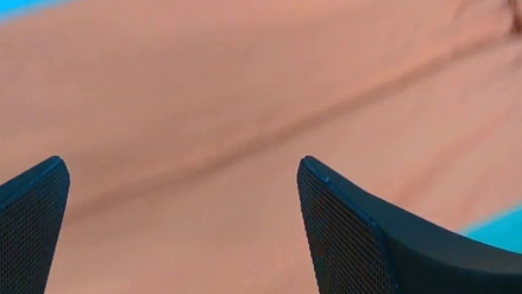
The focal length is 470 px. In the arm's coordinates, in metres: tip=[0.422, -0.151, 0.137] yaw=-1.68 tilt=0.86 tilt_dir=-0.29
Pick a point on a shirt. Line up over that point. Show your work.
Shirt: at (232, 79)
Spot straight below the gripper: (147, 128)
Offset right in the image ≈ 0.052 m
Offset up in the image ≈ 0.028 m
Image right, in the arm's axes = (cos(yaw), sin(yaw)) = (cos(-1.68), sin(-1.68)) = (-0.109, -0.994)
Image up, in the arm's axes = (-sin(yaw), cos(yaw)) = (0.994, -0.109)
Move = offset right · image right + offset up · image up = 0.052 · (-0.109, -0.994) + 0.028 · (0.994, -0.109) = (0.022, -0.055) m
Target = tip + move = (0.422, -0.151) + (0.022, -0.055) = (0.444, -0.206) m
Distance to move = √(0.022² + (-0.055)²) = 0.059 m
Already lined up (within 0.02 m)? 0.059 ≥ 0.02, so no
